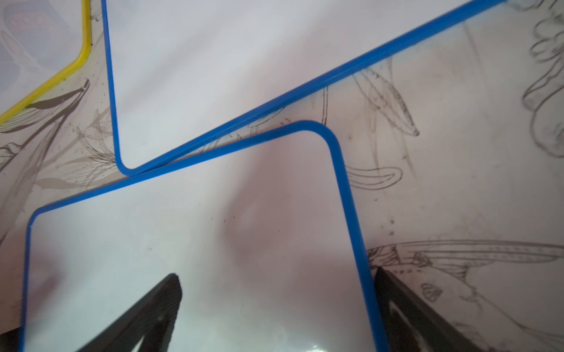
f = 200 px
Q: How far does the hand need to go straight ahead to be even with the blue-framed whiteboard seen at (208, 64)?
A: Around 0.107 m forward.
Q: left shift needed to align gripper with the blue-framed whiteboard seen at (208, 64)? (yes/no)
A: yes
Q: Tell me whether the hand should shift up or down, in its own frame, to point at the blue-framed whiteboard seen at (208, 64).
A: You'd move up.
